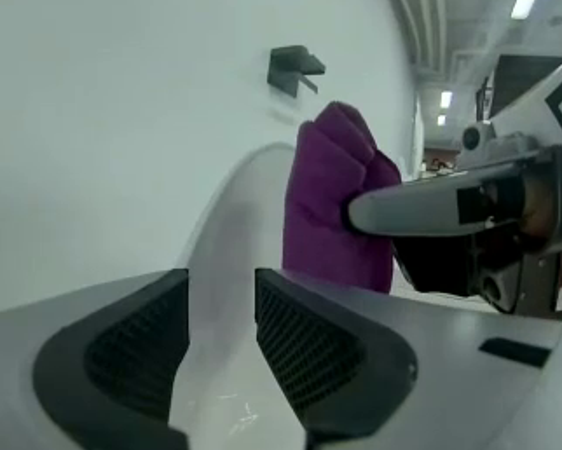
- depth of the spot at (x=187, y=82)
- Approx. 42 cm.
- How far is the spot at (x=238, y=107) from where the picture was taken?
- Approx. 56 cm.
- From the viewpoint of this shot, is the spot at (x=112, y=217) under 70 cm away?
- Yes.
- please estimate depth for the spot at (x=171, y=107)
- Approx. 41 cm.
